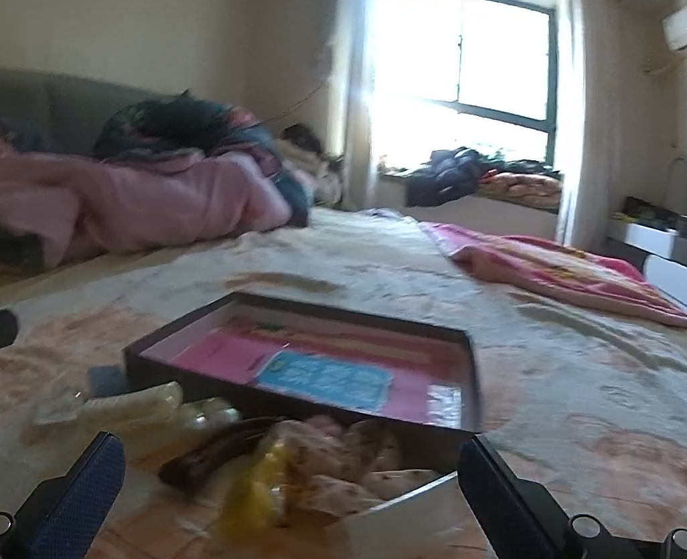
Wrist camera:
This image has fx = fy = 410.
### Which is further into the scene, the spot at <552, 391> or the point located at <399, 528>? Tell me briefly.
The farther one is the spot at <552, 391>.

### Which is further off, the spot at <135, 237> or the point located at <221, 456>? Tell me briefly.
I think the spot at <135, 237>.

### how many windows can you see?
Just one

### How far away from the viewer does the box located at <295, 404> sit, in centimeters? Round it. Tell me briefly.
Approximately 28 centimetres.

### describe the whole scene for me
A bedroom seen from low over a bed with a pale patterned cover, with gripper fingers at the bottom corners. A shallow dark-rimmed box with pink and blue inside sits in the middle, with a pile of small items including a dark curved piece and crumpled wrappers in front of it. Behind are heaped pink and dark bedding, a pink patterned cloth and a bright window with more fabric piled on its sill.

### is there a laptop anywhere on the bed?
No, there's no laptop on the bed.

